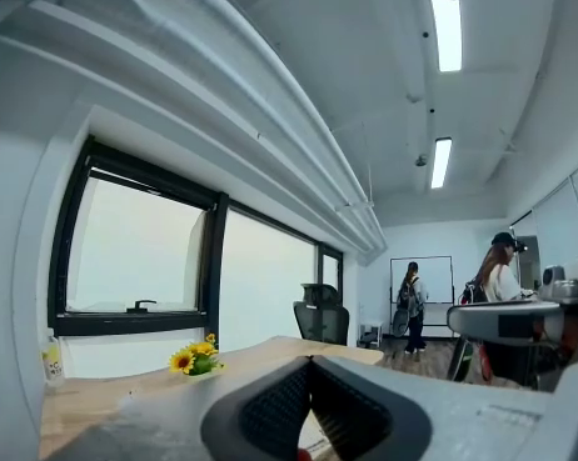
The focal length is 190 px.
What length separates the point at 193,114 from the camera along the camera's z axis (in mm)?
949

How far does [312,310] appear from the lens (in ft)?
4.193

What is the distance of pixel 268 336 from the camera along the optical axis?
5.193 feet

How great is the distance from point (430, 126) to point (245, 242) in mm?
2890

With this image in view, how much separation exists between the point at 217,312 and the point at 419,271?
3555 millimetres

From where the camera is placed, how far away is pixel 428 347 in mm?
2404

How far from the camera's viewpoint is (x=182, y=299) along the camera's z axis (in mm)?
1078

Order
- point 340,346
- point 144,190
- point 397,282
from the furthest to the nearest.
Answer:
point 397,282 > point 340,346 > point 144,190

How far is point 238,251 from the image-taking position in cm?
150.6

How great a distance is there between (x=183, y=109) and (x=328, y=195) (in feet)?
4.322

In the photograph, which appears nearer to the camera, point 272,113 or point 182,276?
point 272,113

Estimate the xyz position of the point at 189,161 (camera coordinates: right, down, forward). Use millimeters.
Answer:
(-561, -400, 1006)

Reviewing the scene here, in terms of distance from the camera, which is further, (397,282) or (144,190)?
(397,282)

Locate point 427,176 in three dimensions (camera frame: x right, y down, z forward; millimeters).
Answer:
(2606, -1119, 3081)

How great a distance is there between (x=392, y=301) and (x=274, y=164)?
11.022 feet

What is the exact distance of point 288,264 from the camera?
2064 millimetres

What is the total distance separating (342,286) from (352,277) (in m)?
0.242

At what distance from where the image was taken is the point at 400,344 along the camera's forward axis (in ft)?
9.370

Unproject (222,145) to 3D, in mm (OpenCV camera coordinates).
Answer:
(-408, -525, 1106)

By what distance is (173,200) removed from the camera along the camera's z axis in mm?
1112

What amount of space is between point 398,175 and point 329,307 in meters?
3.163

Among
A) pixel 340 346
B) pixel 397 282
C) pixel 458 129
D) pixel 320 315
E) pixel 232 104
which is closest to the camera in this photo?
pixel 232 104

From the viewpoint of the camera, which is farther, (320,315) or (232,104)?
(320,315)
